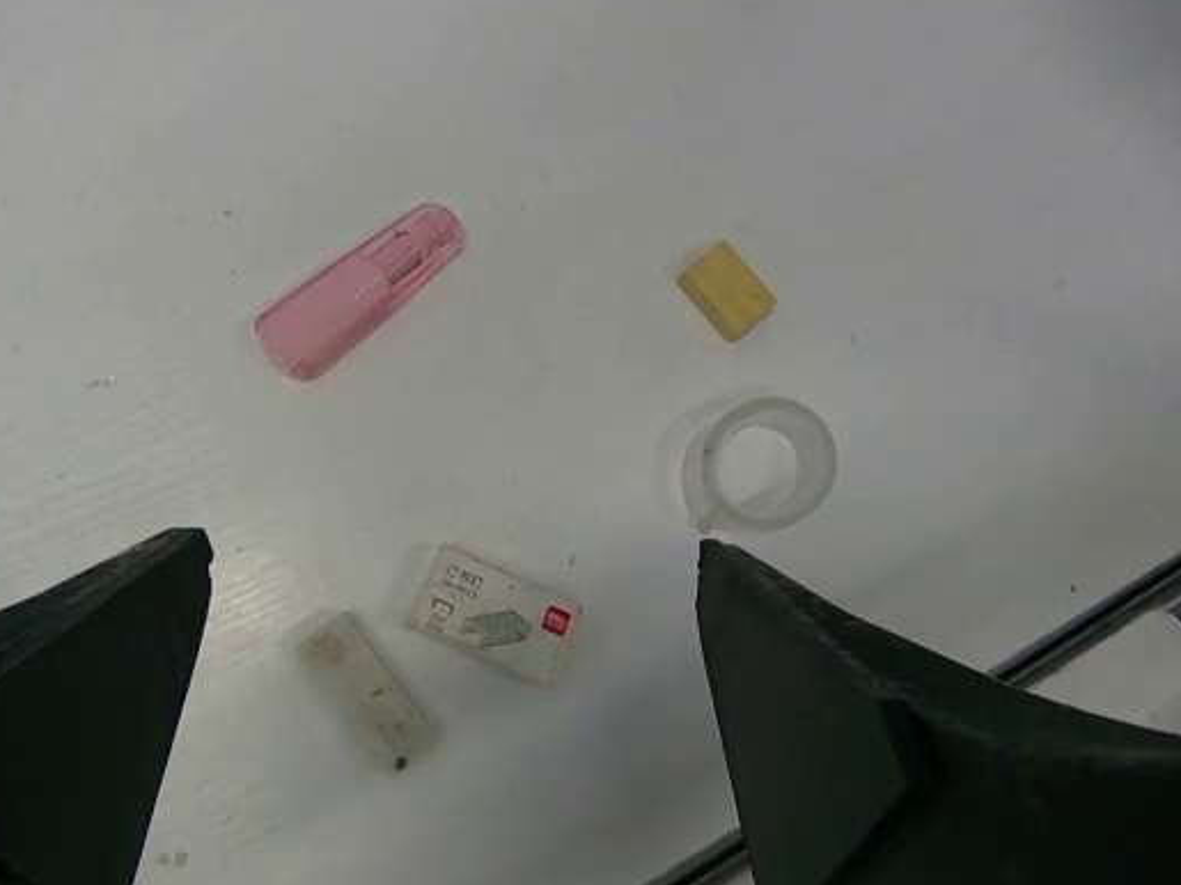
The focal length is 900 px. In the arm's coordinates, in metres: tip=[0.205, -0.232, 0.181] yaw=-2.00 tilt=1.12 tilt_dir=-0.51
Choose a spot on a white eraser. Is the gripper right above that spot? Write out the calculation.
White eraser: pixel (487, 611)
Going straight down, the gripper lands at: (383, 615)
Offset right in the picture ≈ 0.035 m
Offset up in the picture ≈ 0.001 m
Picture right, in the arm's axes = (cos(yaw), sin(yaw)) = (cos(-2.00), sin(-2.00)) = (-0.416, -0.909)
Picture up, in the arm's axes = (-sin(yaw), cos(yaw)) = (0.909, -0.416)
Move = offset right * picture right + offset up * picture up = 0.035 * (-0.416, -0.909) + 0.001 * (0.909, -0.416) = (-0.014, -0.032) m
Target = tip + move = (0.205, -0.232) + (-0.014, -0.032) = (0.191, -0.264) m
Distance to move = sqrt((-0.014)^2 + (-0.032)^2) = 0.035 m
Lined up (within 0.02 m)? 0.035 >= 0.02, so no
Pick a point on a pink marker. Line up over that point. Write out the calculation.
Pink marker: pixel (338, 306)
Going straight down, the gripper lands at: (383, 615)
Offset right in the picture ≈ -0.020 m
Offset up in the picture ≈ 0.105 m
Picture right, in the arm's axes = (cos(yaw), sin(yaw)) = (cos(-2.00), sin(-2.00)) = (-0.416, -0.909)
Picture up, in the arm's axes = (-sin(yaw), cos(yaw)) = (0.909, -0.416)
Move = offset right * picture right + offset up * picture up = -0.020 * (-0.416, -0.909) + 0.105 * (0.909, -0.416) = (0.104, -0.025) m
Target = tip + move = (0.205, -0.232) + (0.104, -0.025) = (0.309, -0.257) m
Distance to move = sqrt(0.104^2 + (-0.025)^2) = 0.107 m
Already lined up (within 0.02 m)? 0.107 >= 0.02, so no
